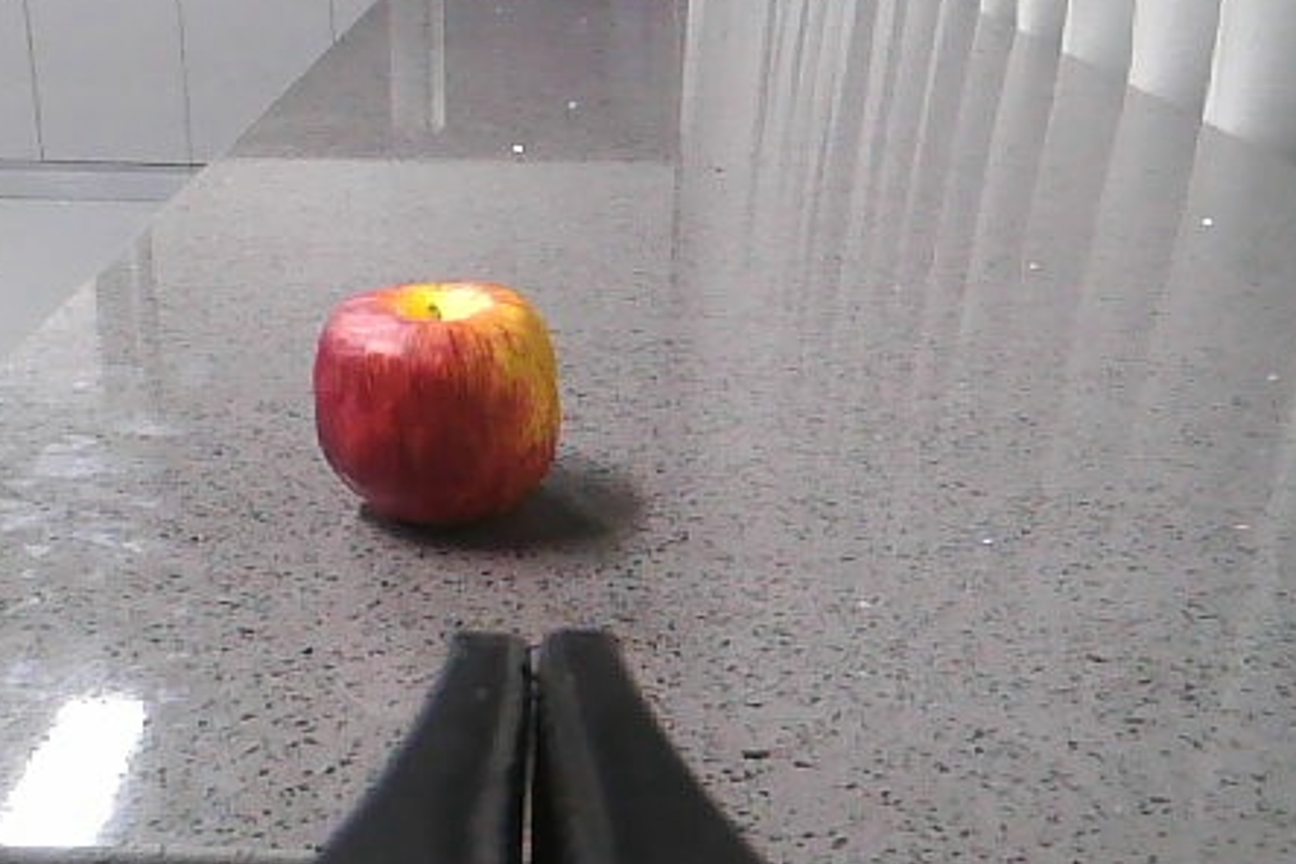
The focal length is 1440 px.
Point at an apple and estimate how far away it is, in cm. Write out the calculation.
Position in the image: (439, 404)
Opposite edges: (316, 404), (558, 404)
Apparent size = 558 − 316 = 242 px
True size ≈ 6.9 cm
Distance = focal length × true size / apparent size = 1440 × 6.9 / 242 = 41.1 cm
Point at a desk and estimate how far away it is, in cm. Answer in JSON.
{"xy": [1008, 453], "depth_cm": 48.0}
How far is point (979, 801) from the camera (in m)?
0.31
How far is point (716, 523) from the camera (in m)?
0.43
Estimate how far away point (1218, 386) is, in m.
0.54
